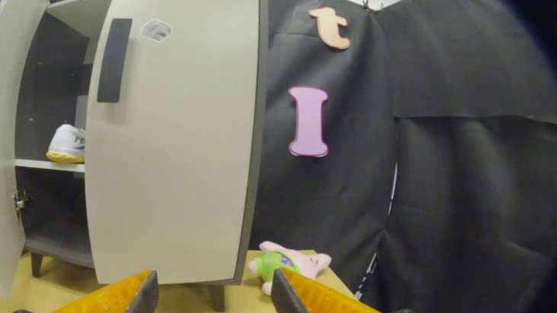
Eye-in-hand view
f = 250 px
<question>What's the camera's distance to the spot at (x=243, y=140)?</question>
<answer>Depth: 40.1 cm.</answer>
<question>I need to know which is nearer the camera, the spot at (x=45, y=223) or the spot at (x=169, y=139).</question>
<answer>The spot at (x=169, y=139), I think.</answer>
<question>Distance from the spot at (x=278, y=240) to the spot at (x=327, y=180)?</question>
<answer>~32.0 cm</answer>
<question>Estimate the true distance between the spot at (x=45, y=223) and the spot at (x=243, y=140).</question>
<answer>Best guess: 57.4 cm.</answer>
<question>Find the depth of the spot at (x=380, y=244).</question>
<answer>Its depth is about 101.7 cm.</answer>
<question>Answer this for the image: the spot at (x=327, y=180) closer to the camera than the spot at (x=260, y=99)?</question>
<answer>No.</answer>
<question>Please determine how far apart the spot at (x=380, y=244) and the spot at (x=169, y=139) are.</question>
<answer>103.4 cm or so.</answer>
